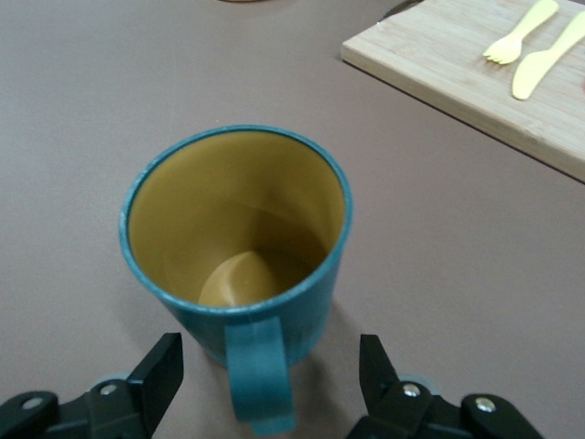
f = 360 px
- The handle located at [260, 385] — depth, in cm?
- 10.4 centimetres
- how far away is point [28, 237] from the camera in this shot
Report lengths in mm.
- 239 millimetres
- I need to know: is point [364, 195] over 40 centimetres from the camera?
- no
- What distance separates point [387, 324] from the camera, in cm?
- 19.9 centimetres
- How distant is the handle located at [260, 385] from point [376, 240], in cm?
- 14.8 centimetres
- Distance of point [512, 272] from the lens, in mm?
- 216 millimetres
